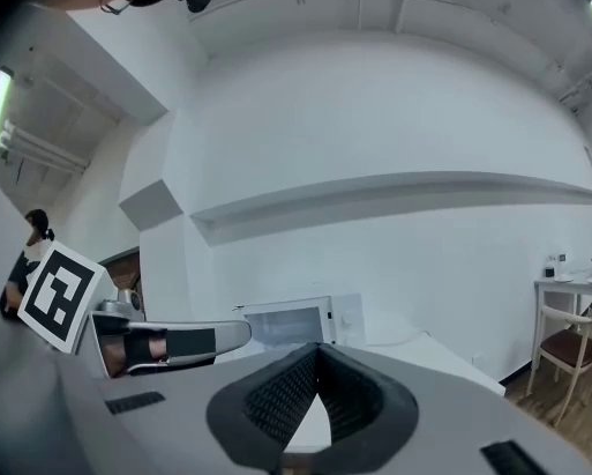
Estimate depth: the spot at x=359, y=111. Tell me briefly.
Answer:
0.773 metres.
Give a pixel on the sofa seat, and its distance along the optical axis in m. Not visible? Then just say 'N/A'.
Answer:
N/A
